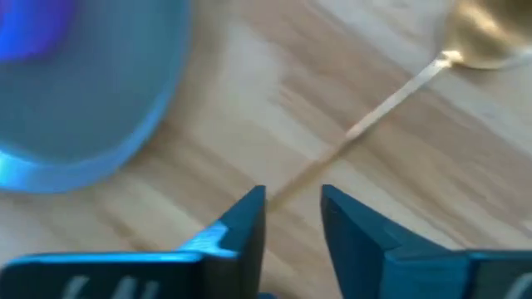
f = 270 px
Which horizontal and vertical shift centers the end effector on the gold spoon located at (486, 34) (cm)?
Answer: right by 10.7 cm, up by 6.4 cm
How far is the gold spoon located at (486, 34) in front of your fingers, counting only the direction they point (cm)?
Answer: 6.2 cm
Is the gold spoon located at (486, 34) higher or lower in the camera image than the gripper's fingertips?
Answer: higher
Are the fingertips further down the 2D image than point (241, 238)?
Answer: no
